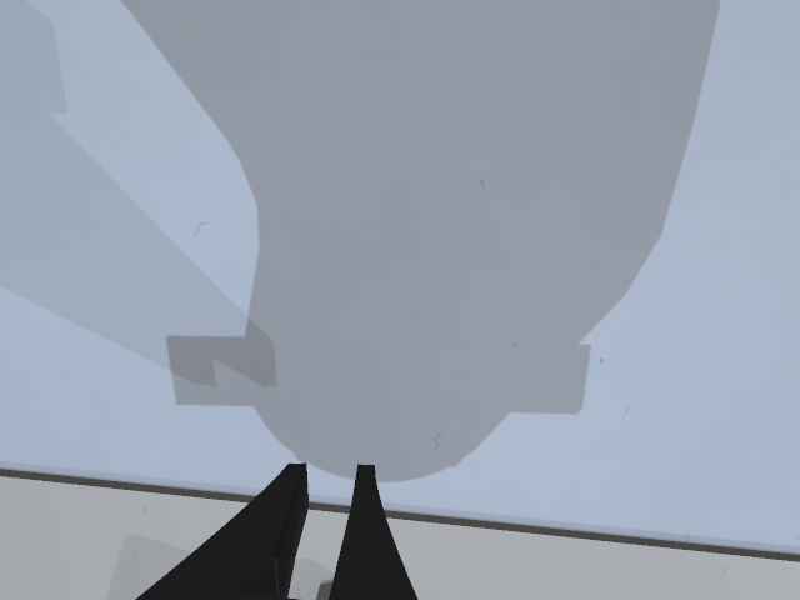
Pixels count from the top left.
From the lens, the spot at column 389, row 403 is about 14 centimetres away.
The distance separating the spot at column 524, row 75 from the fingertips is 10 centimetres.
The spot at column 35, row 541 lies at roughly 15 centimetres from the camera.
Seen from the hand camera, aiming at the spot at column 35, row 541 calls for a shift down.
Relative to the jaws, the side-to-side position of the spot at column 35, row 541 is 9 centimetres left.
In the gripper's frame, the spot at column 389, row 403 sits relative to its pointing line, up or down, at 1 centimetre up.
